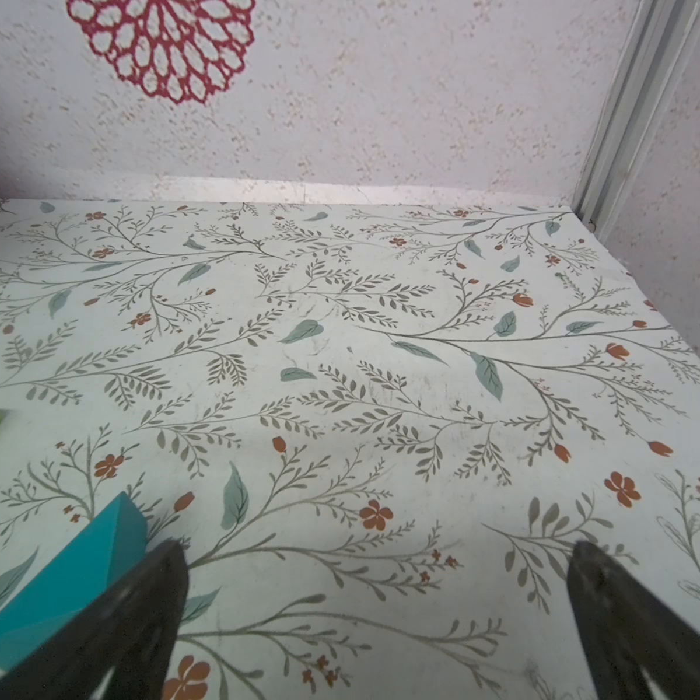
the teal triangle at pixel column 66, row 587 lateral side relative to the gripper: left
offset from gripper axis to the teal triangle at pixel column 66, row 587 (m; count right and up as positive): (-0.11, -0.04)
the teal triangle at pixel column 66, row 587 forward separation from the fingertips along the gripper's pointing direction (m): 0.02
